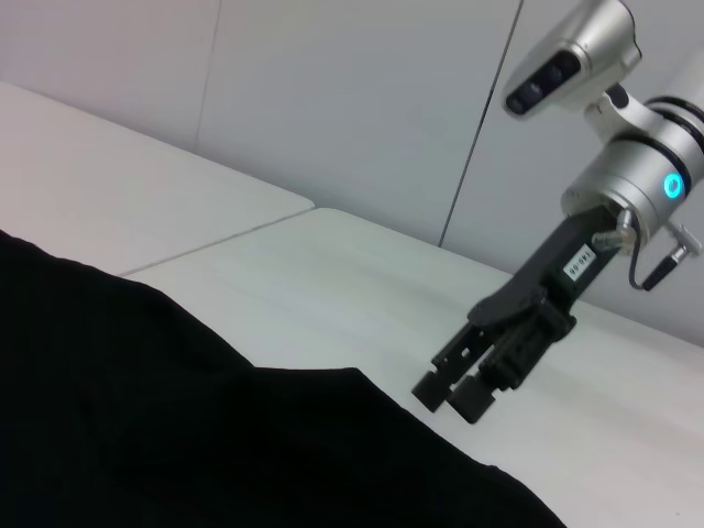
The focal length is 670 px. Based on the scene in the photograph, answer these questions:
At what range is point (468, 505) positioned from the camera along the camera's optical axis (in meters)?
0.37

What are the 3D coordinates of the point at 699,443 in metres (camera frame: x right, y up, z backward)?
(0.284, -0.141, -0.543)

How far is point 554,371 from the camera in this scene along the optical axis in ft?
1.97

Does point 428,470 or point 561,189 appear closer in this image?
point 428,470

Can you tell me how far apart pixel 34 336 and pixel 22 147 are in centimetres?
41.5

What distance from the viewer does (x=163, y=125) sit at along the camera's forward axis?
3.192 feet

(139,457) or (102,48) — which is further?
(102,48)

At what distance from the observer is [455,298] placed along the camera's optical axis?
70.2cm

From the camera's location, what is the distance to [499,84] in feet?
2.62

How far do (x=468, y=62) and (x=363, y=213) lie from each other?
23.3 centimetres

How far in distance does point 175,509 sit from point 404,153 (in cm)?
62.2

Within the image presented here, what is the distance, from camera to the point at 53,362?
1.335 feet

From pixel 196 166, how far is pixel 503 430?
575 mm

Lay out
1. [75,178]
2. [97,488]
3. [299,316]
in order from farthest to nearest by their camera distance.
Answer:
[75,178] → [299,316] → [97,488]

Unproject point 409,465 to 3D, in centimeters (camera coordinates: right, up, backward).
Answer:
(3.7, -11.2, -38.2)

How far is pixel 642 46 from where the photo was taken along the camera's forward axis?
2.431 ft

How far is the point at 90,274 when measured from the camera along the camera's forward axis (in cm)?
51.5

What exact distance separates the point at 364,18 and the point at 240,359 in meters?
0.54

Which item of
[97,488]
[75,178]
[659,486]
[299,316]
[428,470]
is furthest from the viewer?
[75,178]

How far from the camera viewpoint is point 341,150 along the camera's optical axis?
35.09 inches

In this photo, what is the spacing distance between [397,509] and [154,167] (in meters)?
0.60

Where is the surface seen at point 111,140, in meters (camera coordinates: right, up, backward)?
(-0.310, 0.171, -0.900)

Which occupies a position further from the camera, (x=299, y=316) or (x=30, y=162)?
(x=30, y=162)
